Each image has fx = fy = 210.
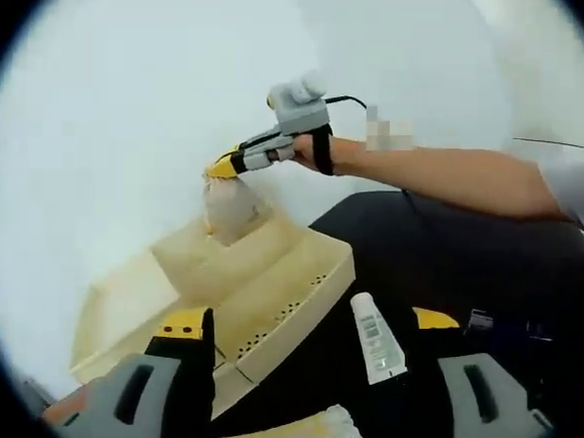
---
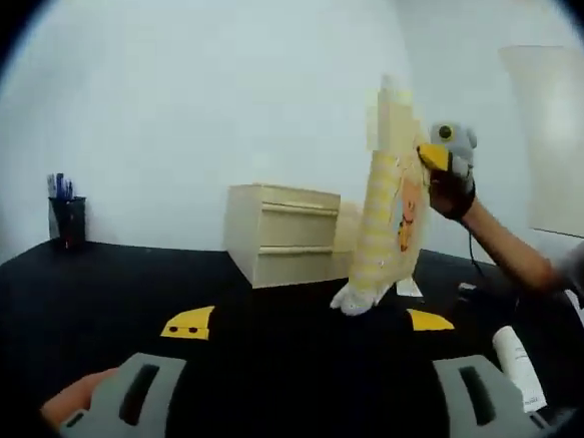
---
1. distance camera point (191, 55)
35.7 centimetres
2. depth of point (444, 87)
61.1 centimetres
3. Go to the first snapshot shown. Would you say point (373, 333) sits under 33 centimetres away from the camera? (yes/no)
Yes
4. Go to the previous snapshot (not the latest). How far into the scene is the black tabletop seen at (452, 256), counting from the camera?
26.3 centimetres
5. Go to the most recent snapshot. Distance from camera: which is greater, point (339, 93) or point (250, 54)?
Point (339, 93)
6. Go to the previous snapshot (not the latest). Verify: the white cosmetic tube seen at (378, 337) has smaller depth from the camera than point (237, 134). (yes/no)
Yes
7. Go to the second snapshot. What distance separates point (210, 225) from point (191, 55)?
42.5 centimetres
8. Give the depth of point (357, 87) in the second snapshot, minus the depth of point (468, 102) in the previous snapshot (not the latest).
25.7 centimetres
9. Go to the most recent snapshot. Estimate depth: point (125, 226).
35.4 centimetres
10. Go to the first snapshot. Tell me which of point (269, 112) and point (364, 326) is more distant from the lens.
Point (269, 112)
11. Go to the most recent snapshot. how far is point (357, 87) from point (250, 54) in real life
37.0 centimetres
